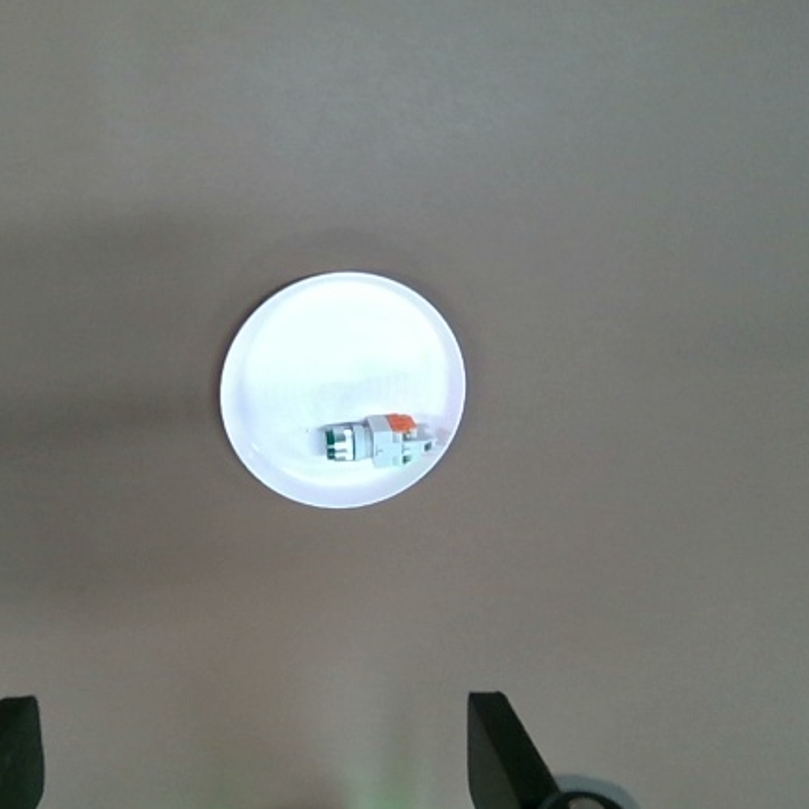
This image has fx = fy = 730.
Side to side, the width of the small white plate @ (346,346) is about 0.186 m.
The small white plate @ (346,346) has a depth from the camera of 0.545 m.
